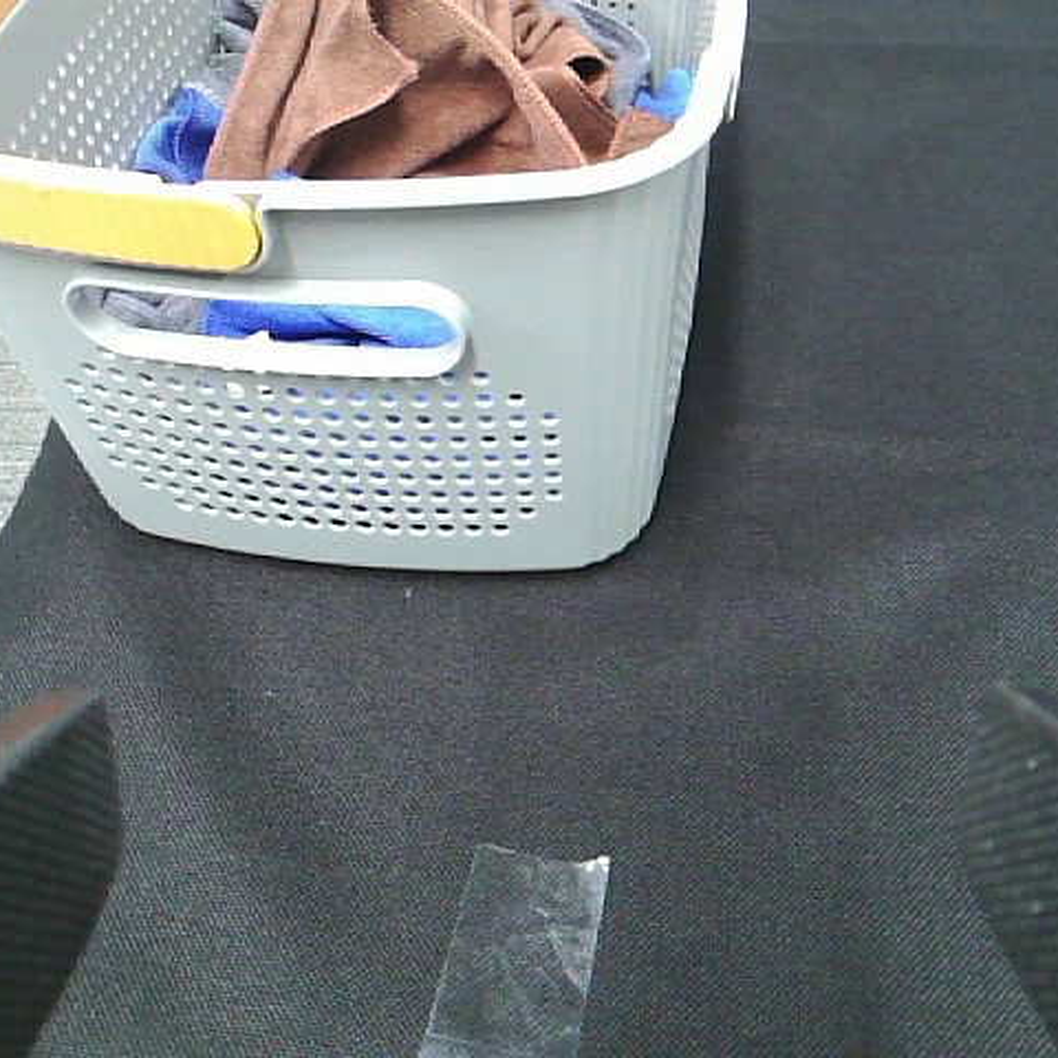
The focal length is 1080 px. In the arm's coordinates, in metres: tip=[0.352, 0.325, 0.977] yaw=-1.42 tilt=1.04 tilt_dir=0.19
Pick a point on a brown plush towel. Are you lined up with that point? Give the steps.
Brown plush towel: at (417, 84)
Spot straight below the gripper: below the image
Gap right in the image: about -0.056 m
Gap up in the image: about 0.362 m
Image right, in the arm's axes = (cos(yaw), sin(yaw)) = (cos(-1.42), sin(-1.42)) = (0.150, -0.989)
Image up, in the arm's axes = (-sin(yaw), cos(yaw)) = (0.989, 0.150)
Move = gap right * image right + gap up * image up = -0.056 * (0.150, -0.989) + 0.362 * (0.989, 0.150) = (0.350, 0.110) m
Target = tip + move = (0.352, 0.325) + (0.350, 0.110) = (0.702, 0.435) m
Length of the move = sqrt(0.350^2 + 0.110^2) = 0.367 m
Lined up (within 0.02 m)? 0.367 >= 0.02, so no
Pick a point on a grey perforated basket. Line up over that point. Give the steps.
Grey perforated basket: at (393, 441)
Spot straight below the gripper: below the image
Gap right in the image: about -0.056 m
Gap up in the image: about 0.185 m
Image right, in the arm's axes = (cos(yaw), sin(yaw)) = (cos(-1.42), sin(-1.42)) = (0.150, -0.989)
Image up, in the arm's axes = (-sin(yaw), cos(yaw)) = (0.989, 0.150)
Move = gap right * image right + gap up * image up = -0.056 * (0.150, -0.989) + 0.185 * (0.989, 0.150) = (0.175, 0.083) m
Target = tip + move = (0.352, 0.325) + (0.175, 0.083) = (0.527, 0.408) m
Length of the move = sqrt(0.175^2 + 0.083^2) = 0.194 m
Lined up already (within 0.02 m)? 0.194 >= 0.02, so no
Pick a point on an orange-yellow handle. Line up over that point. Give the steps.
Orange-yellow handle: at (49, 210)
Spot straight below the gripper: below the image
Gap right in the image: about -0.135 m
Gap up in the image: about 0.191 m
Image right, in the arm's axes = (cos(yaw), sin(yaw)) = (cos(-1.42), sin(-1.42)) = (0.150, -0.989)
Image up, in the arm's axes = (-sin(yaw), cos(yaw)) = (0.989, 0.150)
Move = gap right * image right + gap up * image up = -0.135 * (0.150, -0.989) + 0.191 * (0.989, 0.150) = (0.169, 0.162) m
Target = tip + move = (0.352, 0.325) + (0.169, 0.162) = (0.521, 0.487) m
Length of the move = sqrt(0.169^2 + 0.162^2) = 0.234 m
Lined up already (within 0.02 m)? 0.234 >= 0.02, so no
